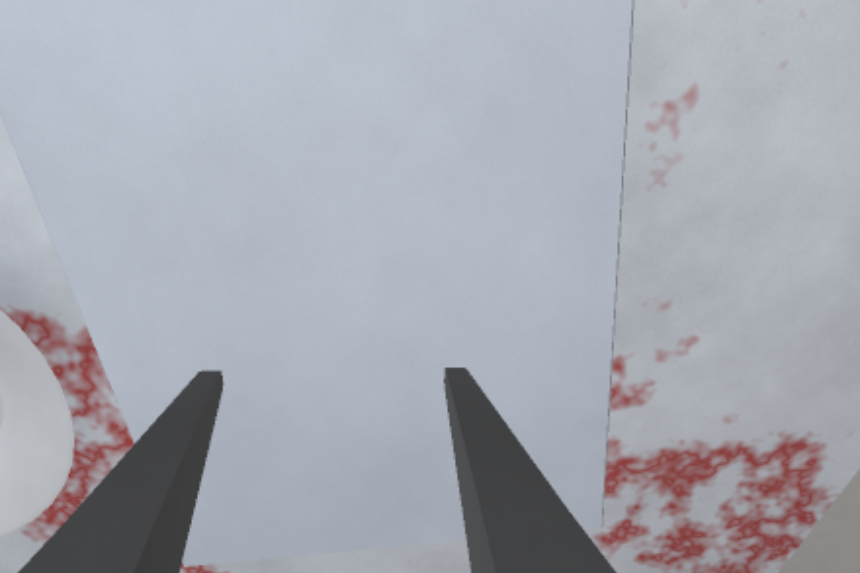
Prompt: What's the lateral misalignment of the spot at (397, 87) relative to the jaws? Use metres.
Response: right 0.018 metres

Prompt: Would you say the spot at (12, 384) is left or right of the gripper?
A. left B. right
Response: A.

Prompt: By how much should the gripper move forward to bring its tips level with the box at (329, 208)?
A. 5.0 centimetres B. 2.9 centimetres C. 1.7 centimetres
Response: B.

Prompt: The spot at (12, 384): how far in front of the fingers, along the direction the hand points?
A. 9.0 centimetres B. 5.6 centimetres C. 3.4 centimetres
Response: A.

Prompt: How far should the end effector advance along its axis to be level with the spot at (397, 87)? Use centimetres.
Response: 2.8 centimetres

